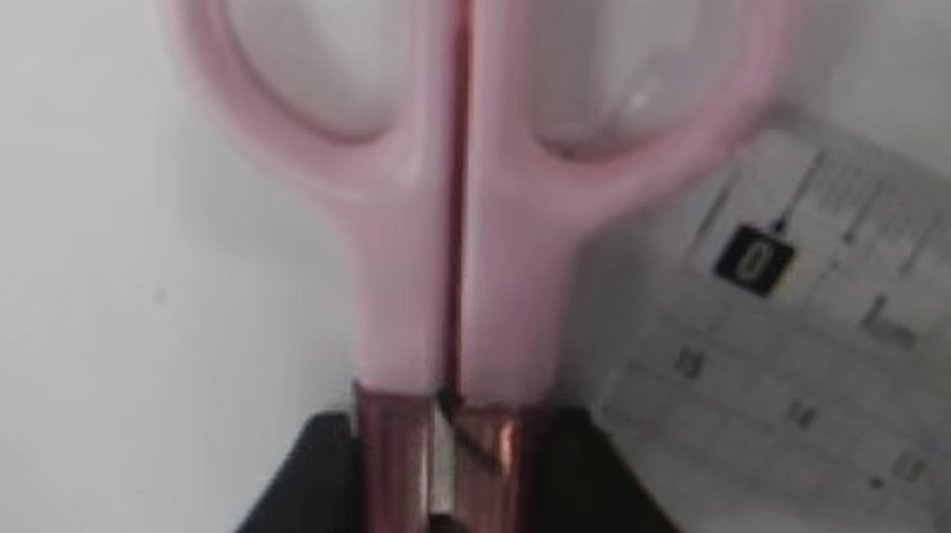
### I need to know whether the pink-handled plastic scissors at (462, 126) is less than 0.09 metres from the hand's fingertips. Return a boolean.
True

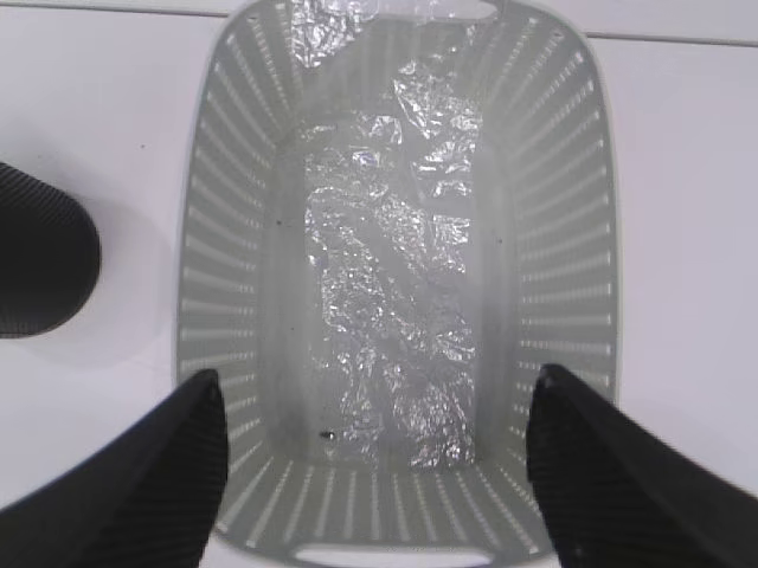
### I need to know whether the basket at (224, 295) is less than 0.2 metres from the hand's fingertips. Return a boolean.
True

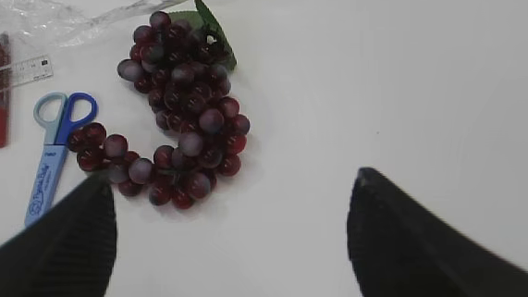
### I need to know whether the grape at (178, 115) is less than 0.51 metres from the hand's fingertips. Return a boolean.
True

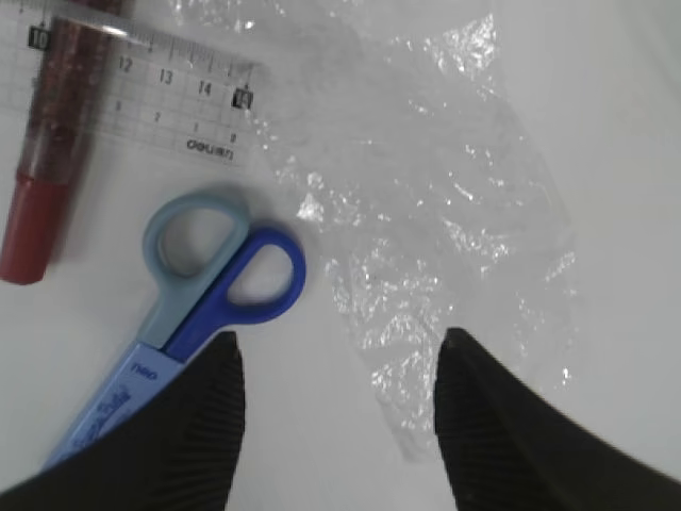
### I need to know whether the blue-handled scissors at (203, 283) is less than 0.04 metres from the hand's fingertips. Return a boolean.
False

